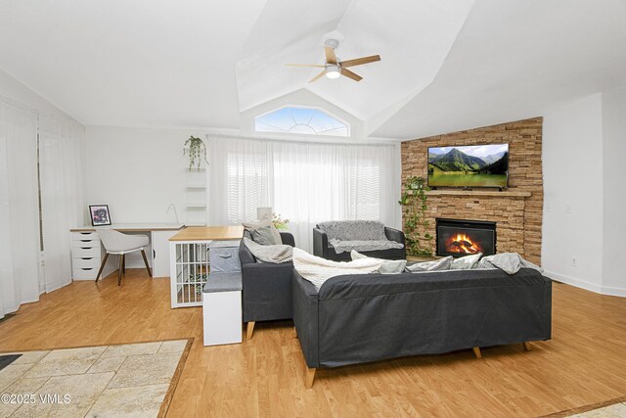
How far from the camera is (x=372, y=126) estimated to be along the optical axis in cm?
607

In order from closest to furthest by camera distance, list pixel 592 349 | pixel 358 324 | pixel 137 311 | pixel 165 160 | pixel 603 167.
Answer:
pixel 358 324 → pixel 592 349 → pixel 137 311 → pixel 603 167 → pixel 165 160

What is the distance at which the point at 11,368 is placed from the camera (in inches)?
91.6

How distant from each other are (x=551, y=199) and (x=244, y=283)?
15.8 ft

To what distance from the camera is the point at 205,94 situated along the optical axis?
4328mm

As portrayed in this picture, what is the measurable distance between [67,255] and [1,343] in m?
2.03

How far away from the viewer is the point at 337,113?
21.2 ft

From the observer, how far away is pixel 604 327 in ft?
10.1

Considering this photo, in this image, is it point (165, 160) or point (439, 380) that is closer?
point (439, 380)

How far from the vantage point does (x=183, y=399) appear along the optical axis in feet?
6.59

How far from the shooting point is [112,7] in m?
2.63

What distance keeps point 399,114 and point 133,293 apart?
15.3 feet

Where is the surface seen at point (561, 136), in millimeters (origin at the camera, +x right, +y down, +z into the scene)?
(3672, -1068, 4664)

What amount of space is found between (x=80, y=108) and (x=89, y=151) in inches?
35.6

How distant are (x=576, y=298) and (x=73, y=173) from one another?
707 centimetres

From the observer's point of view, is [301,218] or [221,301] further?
[301,218]

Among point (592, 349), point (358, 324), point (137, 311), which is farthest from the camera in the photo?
point (137, 311)

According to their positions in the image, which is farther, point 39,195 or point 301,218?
point 301,218

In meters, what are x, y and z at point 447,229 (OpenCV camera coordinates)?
(2.61, 0.40, 6.14)

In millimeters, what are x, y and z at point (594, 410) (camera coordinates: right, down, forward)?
(1691, 1212, 1901)

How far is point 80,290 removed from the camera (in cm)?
425

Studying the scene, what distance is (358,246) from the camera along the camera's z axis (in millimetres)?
5297

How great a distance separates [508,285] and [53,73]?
512cm
